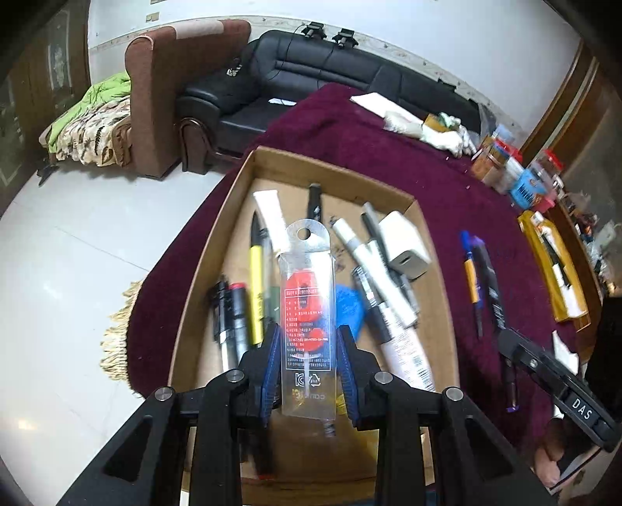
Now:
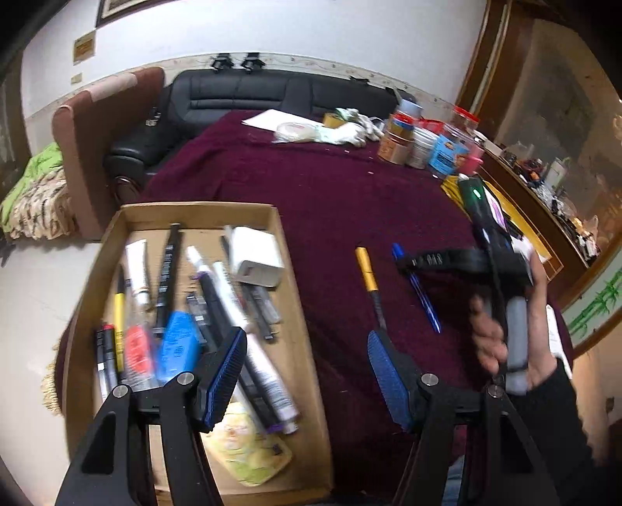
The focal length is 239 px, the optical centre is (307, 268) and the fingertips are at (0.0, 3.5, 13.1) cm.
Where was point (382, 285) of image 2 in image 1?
[481, 299]
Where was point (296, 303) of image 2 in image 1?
[445, 300]
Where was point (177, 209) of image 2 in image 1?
[319, 170]
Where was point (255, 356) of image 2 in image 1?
[415, 344]
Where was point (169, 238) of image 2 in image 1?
[309, 198]
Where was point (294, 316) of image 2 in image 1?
[442, 312]
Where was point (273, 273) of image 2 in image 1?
[422, 267]
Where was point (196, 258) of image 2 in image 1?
[348, 230]
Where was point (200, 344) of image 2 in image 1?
[364, 324]
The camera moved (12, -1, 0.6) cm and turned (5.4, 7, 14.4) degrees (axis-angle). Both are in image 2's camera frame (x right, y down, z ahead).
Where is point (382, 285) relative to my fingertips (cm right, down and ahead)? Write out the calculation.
In image 1: (481, 299)
Lens distortion: too large to triangulate
Depth ~ 29.1 cm
Right of the camera ~ 9.5 cm
Down from the camera ~ 2.1 cm
Offset = (right, down, depth) - fingertips = (9.5, 2.1, 29.1) - (0.0, 3.5, 13.1) = (9.5, -1.4, 16.0) cm
Between the fingers? no
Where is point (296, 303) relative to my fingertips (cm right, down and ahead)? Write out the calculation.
In image 1: (445, 300)
Lens distortion: too large to triangulate
Depth ~ 20.4 cm
Right of the camera = (x - centre x) * depth / focal length = (296 - 307) * 20.4 / 239 = -0.9 cm
Down from the camera = (y - centre y) * depth / focal length = (303 - 268) * 20.4 / 239 = 3.0 cm
Offset = (right, down, depth) - fingertips = (-0.9, 3.0, 20.4) - (0.0, 3.5, 13.1) = (-0.9, -0.5, 7.3) cm
Between the fingers? no
